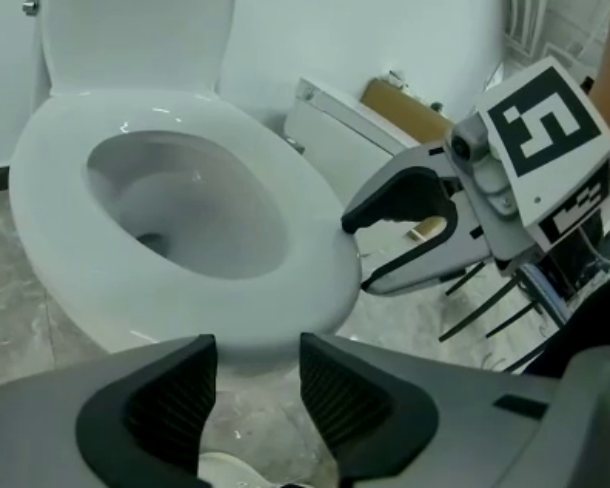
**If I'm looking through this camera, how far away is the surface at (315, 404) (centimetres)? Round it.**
approx. 9 centimetres

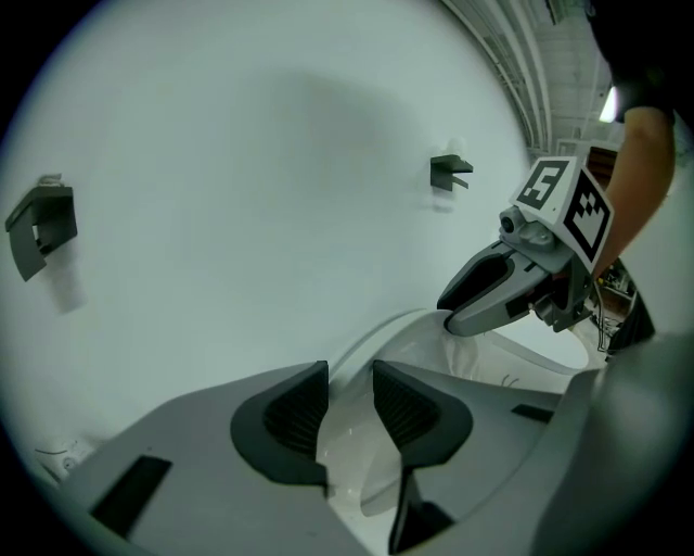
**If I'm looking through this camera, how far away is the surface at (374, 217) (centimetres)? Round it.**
approx. 42 centimetres

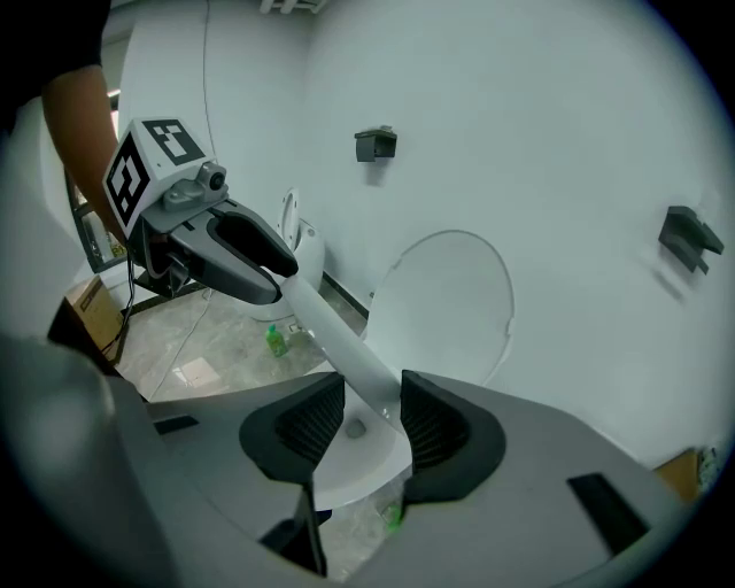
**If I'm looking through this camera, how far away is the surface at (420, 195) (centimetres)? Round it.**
approx. 63 centimetres

